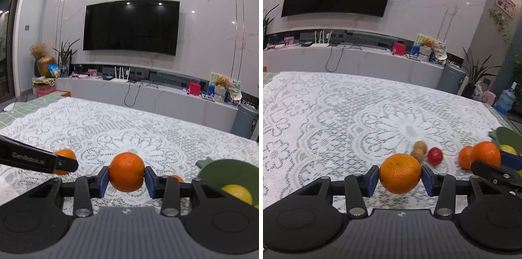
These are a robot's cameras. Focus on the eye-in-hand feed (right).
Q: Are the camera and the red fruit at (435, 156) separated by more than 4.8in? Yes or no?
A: yes
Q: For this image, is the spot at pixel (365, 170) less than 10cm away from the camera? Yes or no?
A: no
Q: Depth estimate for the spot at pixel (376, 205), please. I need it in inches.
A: The camera is 7.1in from the spot at pixel (376, 205).
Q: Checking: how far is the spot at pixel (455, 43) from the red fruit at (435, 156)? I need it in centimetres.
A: I get 192.0cm.
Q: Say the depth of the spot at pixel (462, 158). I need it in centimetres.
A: About 26.0cm from the camera.
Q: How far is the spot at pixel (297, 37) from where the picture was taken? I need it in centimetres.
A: The spot at pixel (297, 37) sits about 127.1cm away.
